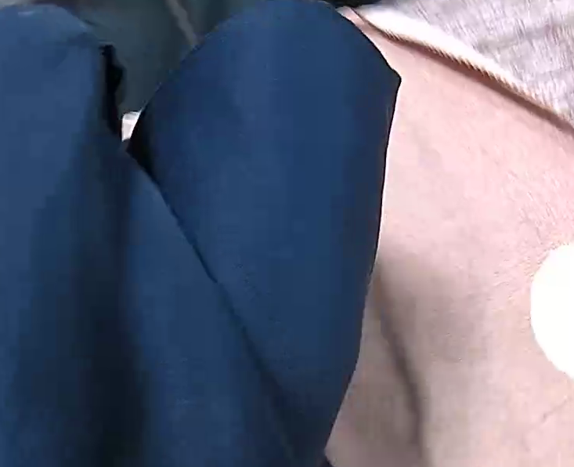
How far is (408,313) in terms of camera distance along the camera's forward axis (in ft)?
0.77

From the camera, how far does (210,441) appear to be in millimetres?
62

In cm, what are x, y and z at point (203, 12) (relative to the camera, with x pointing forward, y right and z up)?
(76.1, -12.4, 38.7)

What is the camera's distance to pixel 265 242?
84mm

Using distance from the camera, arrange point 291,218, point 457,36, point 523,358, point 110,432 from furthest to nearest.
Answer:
point 457,36 > point 523,358 > point 291,218 > point 110,432

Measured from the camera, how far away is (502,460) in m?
0.19

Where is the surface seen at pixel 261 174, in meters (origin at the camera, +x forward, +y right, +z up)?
(0.087, -0.004, 0.011)

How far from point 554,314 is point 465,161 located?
100mm

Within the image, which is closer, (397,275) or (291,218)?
(291,218)

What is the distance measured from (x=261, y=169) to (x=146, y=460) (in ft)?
0.17

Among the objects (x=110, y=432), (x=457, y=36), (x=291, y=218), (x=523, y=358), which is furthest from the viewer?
(x=457, y=36)

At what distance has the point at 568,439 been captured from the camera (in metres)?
0.18

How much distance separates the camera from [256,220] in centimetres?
8.4

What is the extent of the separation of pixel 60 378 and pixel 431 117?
10.90 inches

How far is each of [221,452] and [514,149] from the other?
25.7 cm

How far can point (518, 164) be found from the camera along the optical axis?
0.25m

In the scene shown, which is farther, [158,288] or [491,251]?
[491,251]

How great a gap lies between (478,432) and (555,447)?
0.04 meters

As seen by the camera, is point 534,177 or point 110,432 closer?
point 110,432

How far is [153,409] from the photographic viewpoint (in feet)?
0.21

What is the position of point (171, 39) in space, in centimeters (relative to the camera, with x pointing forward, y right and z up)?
(77.3, -18.3, 34.5)

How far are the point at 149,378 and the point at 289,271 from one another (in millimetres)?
31

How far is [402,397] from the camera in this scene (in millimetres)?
216
